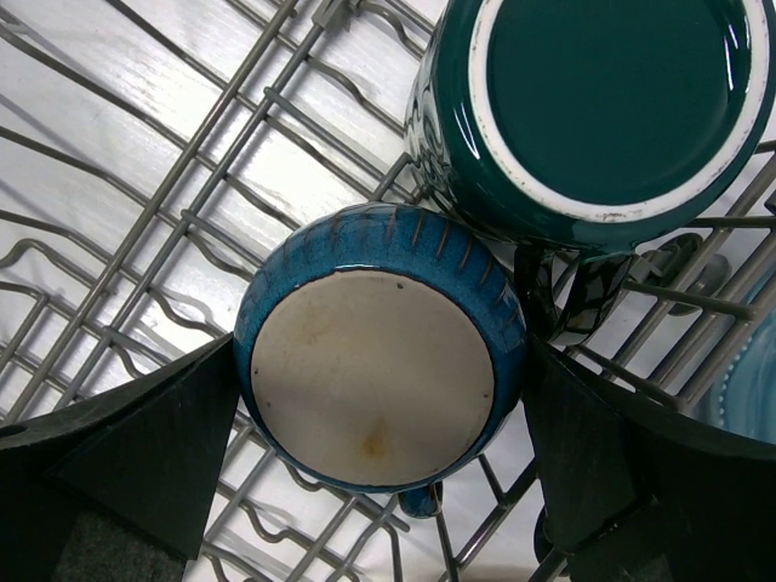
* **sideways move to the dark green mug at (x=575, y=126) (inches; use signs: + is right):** 1.8
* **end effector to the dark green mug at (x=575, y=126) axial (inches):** 0.6
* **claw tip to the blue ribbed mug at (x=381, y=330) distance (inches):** 1.5
